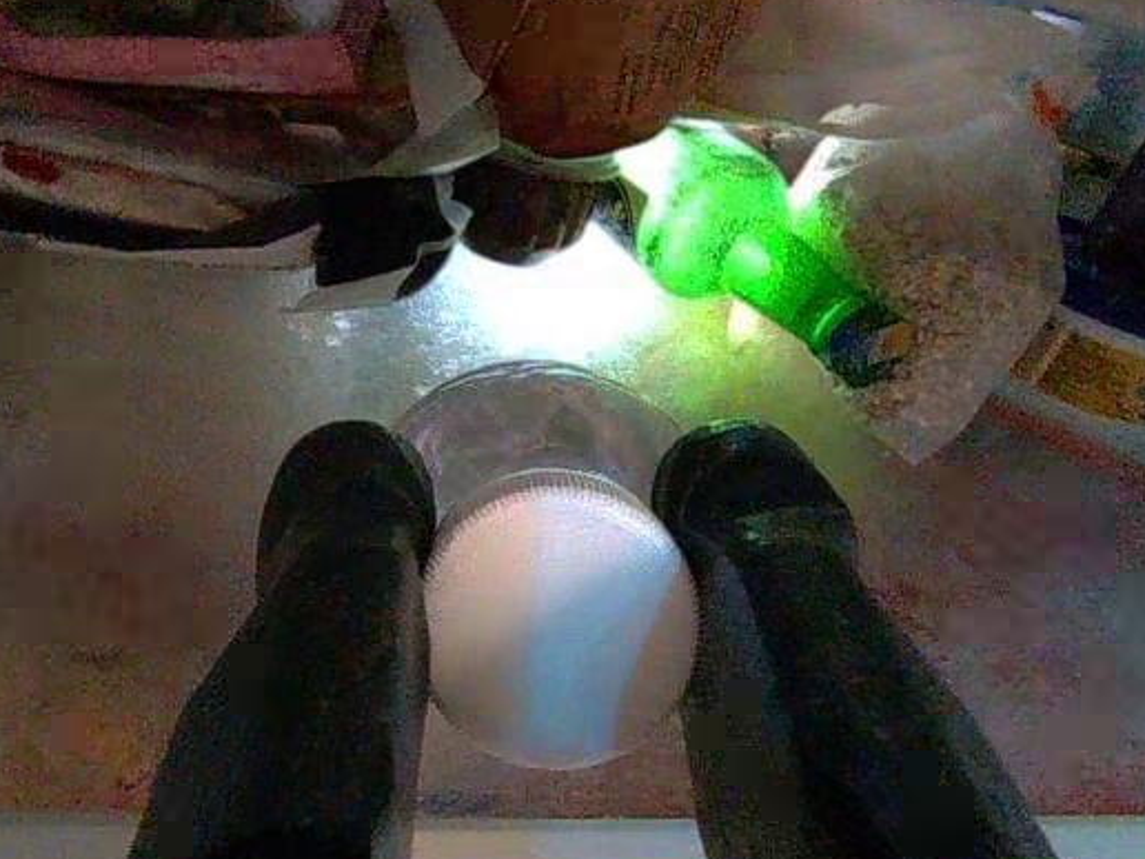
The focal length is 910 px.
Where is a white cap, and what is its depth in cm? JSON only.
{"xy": [562, 611], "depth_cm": 8.2}
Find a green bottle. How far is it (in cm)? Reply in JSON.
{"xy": [711, 234], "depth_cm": 36.5}
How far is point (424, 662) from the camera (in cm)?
7.7
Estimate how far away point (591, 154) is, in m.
0.31
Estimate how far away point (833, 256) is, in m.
0.34
